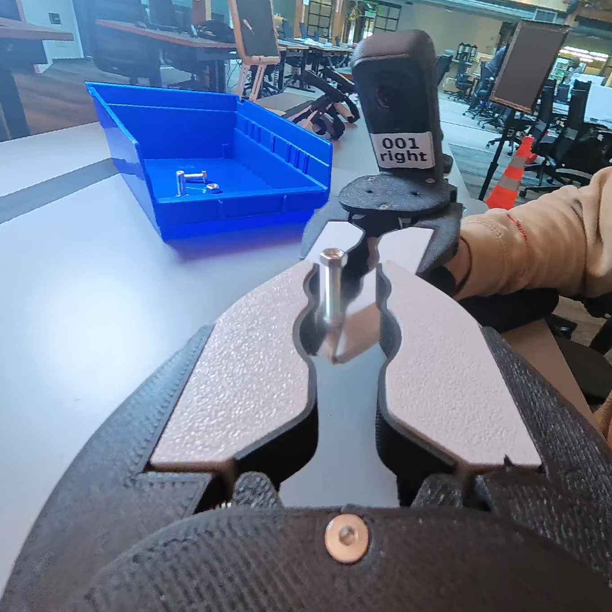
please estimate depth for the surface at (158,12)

around 3645 mm

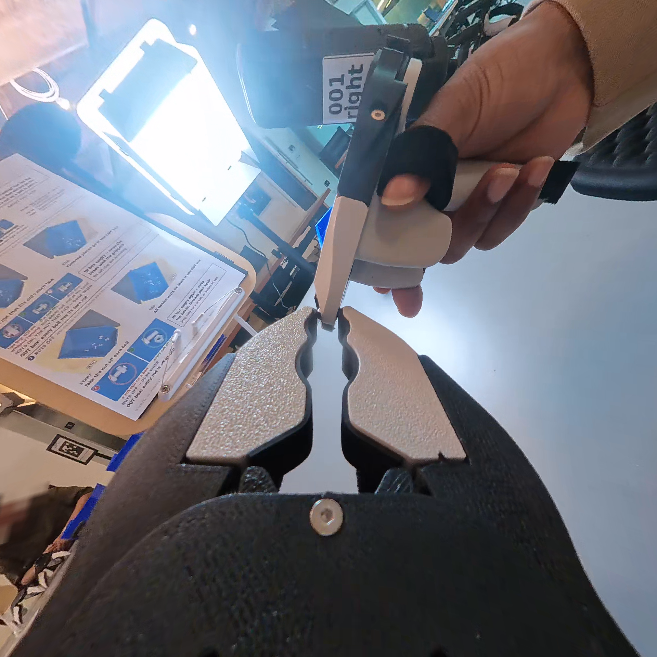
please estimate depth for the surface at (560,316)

around 188 mm

